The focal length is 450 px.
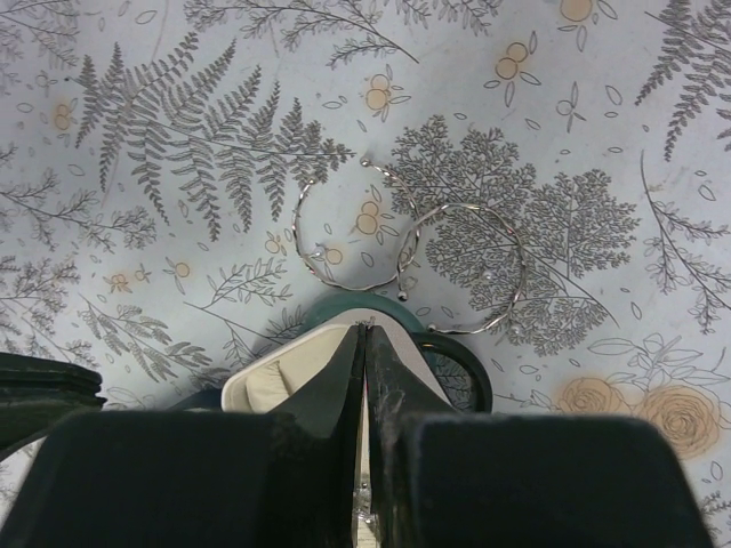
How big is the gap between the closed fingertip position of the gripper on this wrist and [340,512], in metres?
0.088

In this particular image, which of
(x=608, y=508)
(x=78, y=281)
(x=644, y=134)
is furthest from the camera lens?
(x=78, y=281)

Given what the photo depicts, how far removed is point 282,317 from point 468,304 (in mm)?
98

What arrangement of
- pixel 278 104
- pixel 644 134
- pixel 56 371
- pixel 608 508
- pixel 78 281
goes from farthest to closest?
pixel 78 281 → pixel 278 104 → pixel 644 134 → pixel 56 371 → pixel 608 508

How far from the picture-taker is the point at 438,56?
205 millimetres

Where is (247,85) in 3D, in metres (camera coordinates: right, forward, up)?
(-0.061, 0.223, 0.098)

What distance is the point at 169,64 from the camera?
0.750 ft

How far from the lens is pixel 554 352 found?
218 millimetres

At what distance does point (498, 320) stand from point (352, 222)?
8.7 cm

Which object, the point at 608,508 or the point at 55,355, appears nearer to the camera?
the point at 608,508

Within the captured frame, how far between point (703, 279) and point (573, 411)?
0.279ft

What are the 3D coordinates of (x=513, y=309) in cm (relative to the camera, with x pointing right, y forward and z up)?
(7.0, 21.8, -1.5)

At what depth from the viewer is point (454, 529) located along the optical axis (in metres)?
0.030

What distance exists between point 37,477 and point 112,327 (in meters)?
0.264

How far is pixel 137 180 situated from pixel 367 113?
0.432 feet

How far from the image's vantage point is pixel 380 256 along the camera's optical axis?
0.741 ft

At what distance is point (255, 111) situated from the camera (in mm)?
225

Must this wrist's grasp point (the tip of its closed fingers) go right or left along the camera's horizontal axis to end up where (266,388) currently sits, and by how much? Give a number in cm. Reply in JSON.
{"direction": "left", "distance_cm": 5.0}

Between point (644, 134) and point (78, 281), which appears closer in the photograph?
point (644, 134)

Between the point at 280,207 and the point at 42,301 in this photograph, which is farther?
the point at 42,301

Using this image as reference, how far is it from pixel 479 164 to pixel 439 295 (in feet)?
0.215

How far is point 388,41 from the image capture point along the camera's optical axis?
20.7 cm

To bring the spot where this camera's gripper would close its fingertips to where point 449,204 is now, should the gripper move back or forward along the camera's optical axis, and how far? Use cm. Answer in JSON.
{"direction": "forward", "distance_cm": 6.4}

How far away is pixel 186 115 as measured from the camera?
232mm

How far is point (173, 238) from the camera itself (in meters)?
0.245

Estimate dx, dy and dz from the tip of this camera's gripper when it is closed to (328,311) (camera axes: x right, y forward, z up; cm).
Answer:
(-2.1, 8.4, 0.2)

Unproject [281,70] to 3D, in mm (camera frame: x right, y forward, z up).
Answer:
(-43, 219, 103)
